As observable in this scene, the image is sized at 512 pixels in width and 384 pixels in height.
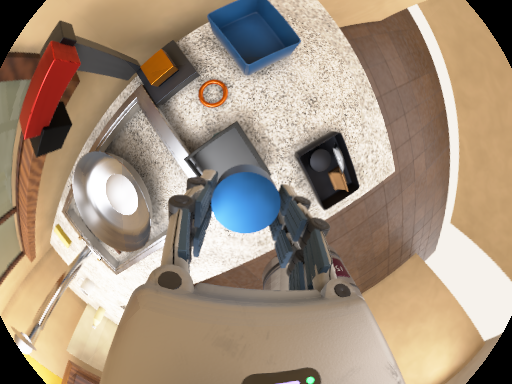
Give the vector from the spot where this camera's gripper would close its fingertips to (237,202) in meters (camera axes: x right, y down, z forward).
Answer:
(-0.006, -0.007, -0.003)

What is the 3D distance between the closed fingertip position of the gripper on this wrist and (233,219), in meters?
0.015

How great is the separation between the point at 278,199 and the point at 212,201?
0.057m

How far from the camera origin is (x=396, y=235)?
1899 mm

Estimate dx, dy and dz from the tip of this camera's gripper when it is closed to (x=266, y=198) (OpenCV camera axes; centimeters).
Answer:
(1.8, -1.0, -0.3)

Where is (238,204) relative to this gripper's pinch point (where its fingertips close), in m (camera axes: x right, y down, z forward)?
(-0.006, -0.005, -0.002)

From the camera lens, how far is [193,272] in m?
0.575

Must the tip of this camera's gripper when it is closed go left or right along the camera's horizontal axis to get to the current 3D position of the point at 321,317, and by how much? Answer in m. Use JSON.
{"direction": "right", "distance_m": 0.029}

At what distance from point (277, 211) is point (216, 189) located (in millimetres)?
57

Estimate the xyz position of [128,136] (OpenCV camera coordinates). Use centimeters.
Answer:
(-35.2, -15.3, 36.5)

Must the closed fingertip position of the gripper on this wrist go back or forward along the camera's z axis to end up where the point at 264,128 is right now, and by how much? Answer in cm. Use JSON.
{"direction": "forward", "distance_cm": 24.7}

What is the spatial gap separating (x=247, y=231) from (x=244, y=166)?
0.060 meters

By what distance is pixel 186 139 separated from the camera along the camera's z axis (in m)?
0.389

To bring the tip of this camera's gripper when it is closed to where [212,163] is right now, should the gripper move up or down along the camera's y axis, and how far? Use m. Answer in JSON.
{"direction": "up", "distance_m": 0.084}

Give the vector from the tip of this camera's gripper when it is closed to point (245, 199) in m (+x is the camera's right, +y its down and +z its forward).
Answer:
(0.000, -0.009, -0.004)

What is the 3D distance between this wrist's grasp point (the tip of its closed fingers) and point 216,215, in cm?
2.6

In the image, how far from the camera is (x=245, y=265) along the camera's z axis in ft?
5.883

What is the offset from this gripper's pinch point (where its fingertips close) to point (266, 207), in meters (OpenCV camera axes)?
(0.018, -0.002, 0.001)

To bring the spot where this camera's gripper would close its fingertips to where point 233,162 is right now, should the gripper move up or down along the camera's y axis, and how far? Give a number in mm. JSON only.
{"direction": "up", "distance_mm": 85}

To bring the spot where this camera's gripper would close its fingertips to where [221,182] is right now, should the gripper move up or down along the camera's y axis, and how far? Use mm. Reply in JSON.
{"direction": "up", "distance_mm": 23}
